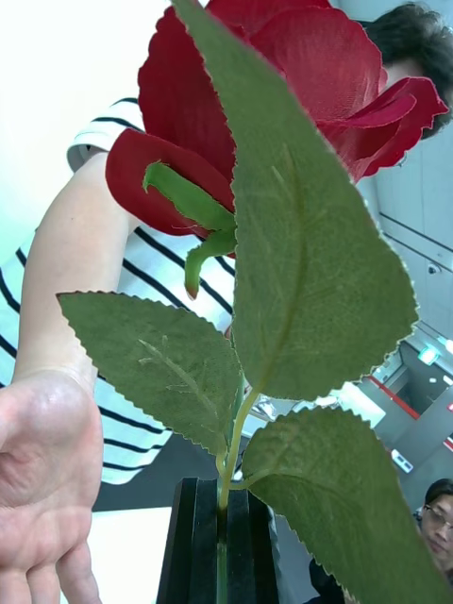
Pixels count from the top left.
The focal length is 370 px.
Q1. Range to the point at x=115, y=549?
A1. 0.62 metres

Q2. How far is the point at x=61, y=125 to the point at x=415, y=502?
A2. 5.39 metres

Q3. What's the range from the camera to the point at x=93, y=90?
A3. 1.51 metres

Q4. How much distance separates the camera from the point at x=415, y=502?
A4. 4.57 metres

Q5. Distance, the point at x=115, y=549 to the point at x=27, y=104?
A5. 1.50 metres

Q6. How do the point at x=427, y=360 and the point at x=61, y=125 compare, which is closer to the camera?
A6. The point at x=61, y=125

